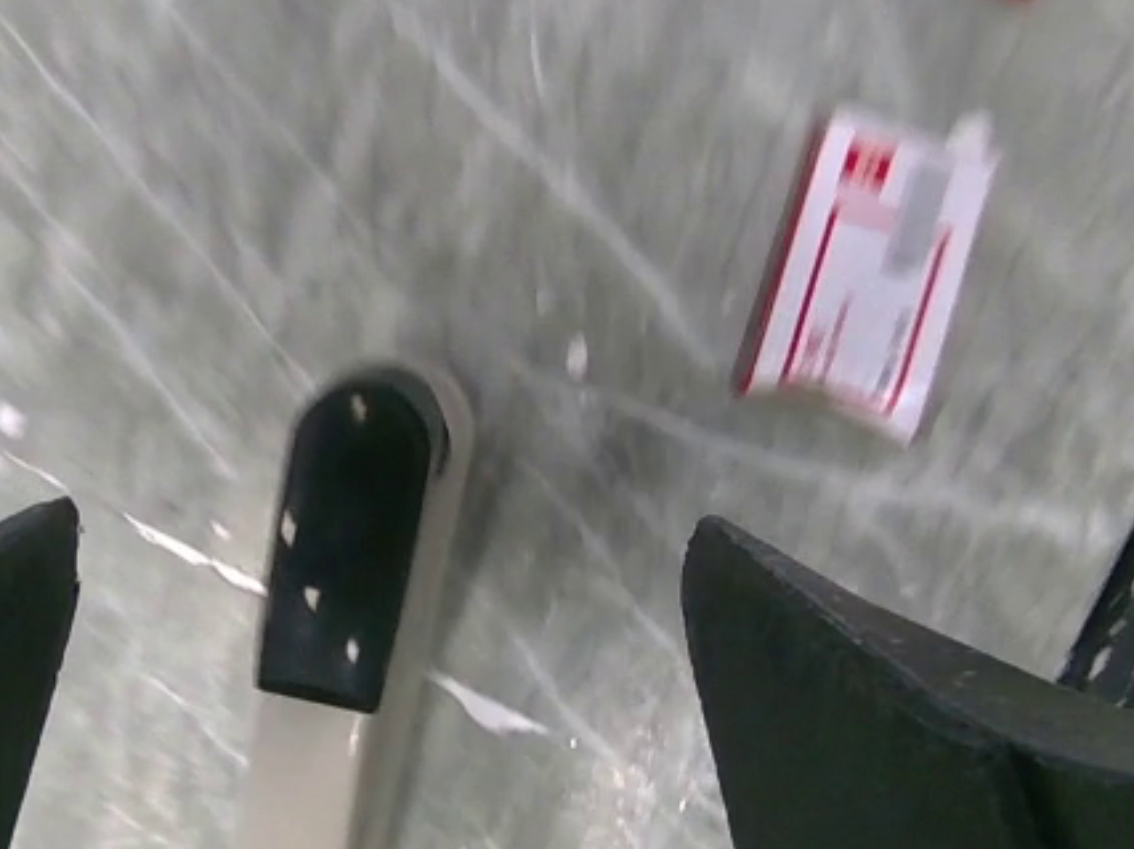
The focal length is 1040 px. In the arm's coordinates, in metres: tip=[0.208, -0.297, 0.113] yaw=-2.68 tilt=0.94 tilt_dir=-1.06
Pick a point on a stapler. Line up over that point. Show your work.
Stapler: at (373, 497)
Spot straight below the gripper: (405, 521)
Offset right in the picture ≈ -0.007 m
Offset up in the picture ≈ 0.004 m
Picture right, in the arm's axes = (cos(yaw), sin(yaw)) = (cos(-2.68), sin(-2.68)) = (-0.895, -0.445)
Picture up, in the arm's axes = (-sin(yaw), cos(yaw)) = (0.445, -0.895)
Move = offset right × picture right + offset up × picture up = -0.007 × (-0.895, -0.445) + 0.004 × (0.445, -0.895) = (0.008, 0.000) m
New position = tip + move = (0.208, -0.297) + (0.008, 0.000) = (0.216, -0.297) m
Distance to move = √(0.008² + 0.000²) = 0.008 m
Lined up to begin with (within 0.02 m)? 0.008 < 0.02, so yes
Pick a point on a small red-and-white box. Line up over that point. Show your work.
Small red-and-white box: at (867, 271)
Spot straight below the gripper: (405, 521)
Offset right in the picture ≈ 0.100 m
Offset up in the picture ≈ 0.055 m
Picture right, in the arm's axes = (cos(yaw), sin(yaw)) = (cos(-2.68), sin(-2.68)) = (-0.895, -0.445)
Picture up, in the arm's axes = (-sin(yaw), cos(yaw)) = (0.445, -0.895)
Move = offset right × picture right + offset up × picture up = 0.100 × (-0.895, -0.445) + 0.055 × (0.445, -0.895) = (-0.065, -0.094) m
New position = tip + move = (0.208, -0.297) + (-0.065, -0.094) = (0.143, -0.391) m
Distance to move = √((-0.065)² + (-0.094)²) = 0.114 m
Lined up to begin with (within 0.02 m)? 0.114 ≥ 0.02, so no
